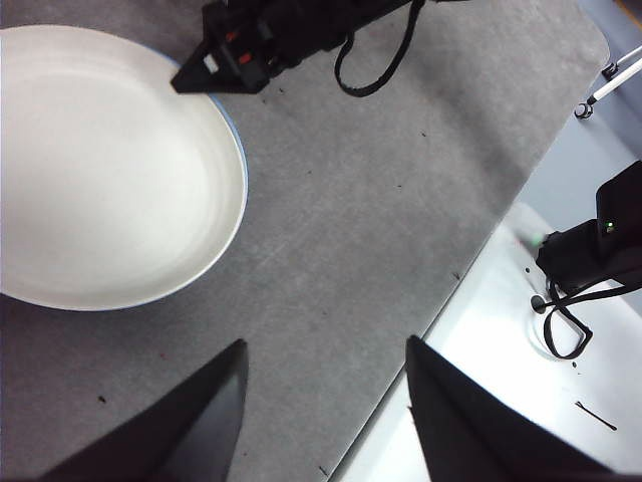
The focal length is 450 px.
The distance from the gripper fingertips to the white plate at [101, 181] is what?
0.250 m
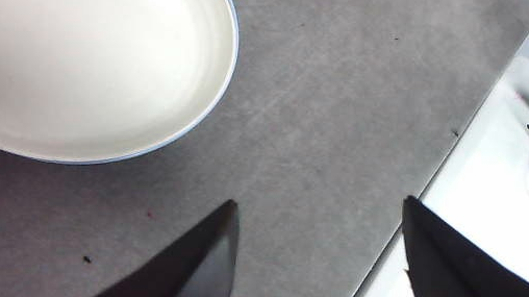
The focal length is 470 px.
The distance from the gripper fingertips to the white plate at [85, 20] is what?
0.265 m
